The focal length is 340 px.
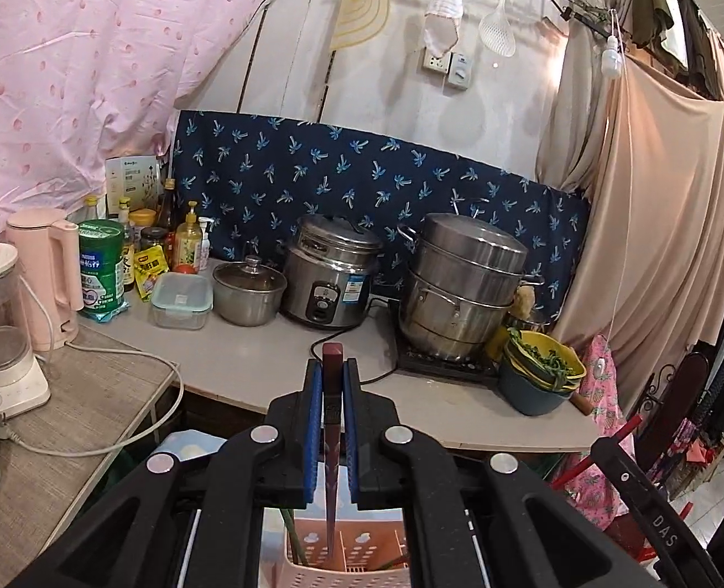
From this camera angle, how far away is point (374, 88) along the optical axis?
0.98 metres

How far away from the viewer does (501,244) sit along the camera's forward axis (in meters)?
0.69

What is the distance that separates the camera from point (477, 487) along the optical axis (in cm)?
6.6

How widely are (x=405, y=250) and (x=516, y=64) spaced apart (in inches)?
32.84

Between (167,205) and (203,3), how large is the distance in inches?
24.87

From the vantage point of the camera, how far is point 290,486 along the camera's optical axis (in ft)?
0.21

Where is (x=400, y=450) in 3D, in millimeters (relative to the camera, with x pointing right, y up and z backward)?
(9, -36, -73)

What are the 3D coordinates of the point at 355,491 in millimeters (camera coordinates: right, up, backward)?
(-1, -44, -67)

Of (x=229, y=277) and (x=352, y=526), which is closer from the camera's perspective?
(x=352, y=526)

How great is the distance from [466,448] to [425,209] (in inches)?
27.71

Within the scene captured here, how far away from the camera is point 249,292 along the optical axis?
753 millimetres

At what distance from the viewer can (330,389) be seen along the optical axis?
122 mm

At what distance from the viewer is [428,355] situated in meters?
0.81

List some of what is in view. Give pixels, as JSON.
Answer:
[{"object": "dark red chopstick", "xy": [331, 451]}, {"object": "pink basket", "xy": [344, 568]}]

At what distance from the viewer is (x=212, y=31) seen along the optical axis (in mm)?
732

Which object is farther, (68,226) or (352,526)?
(68,226)

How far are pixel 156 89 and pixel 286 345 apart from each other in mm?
787

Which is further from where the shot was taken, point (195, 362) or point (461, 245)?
point (461, 245)
